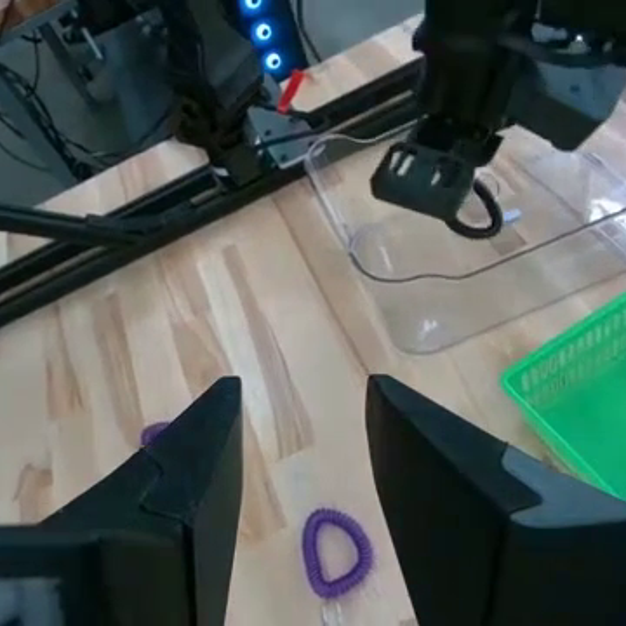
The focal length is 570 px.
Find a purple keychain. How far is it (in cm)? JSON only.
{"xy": [324, 519], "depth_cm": 38.5}
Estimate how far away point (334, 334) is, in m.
0.47
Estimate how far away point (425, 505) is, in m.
0.08
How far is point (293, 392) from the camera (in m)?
0.45
